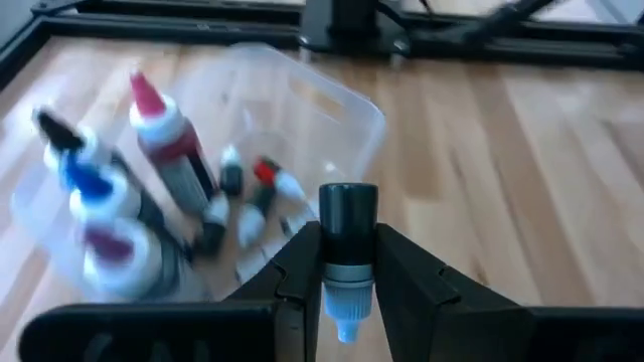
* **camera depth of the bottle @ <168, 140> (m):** 0.19
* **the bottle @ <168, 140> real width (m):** 0.03
